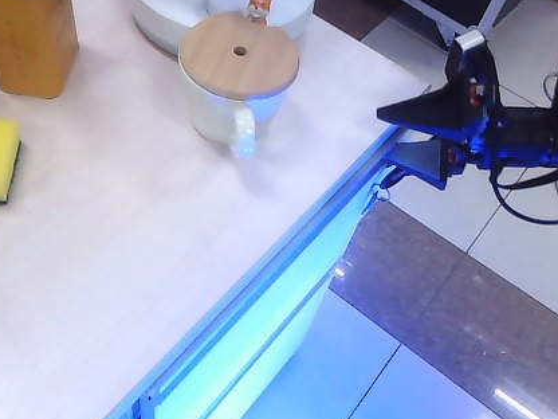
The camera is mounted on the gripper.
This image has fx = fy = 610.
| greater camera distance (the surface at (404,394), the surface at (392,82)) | surface at (404,394) |
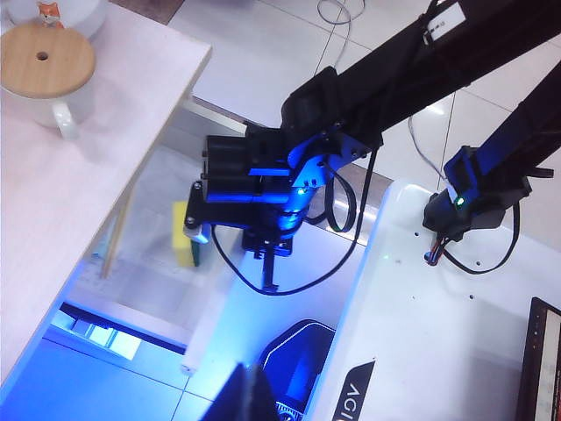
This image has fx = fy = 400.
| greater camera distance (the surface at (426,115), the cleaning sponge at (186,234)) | surface at (426,115) |
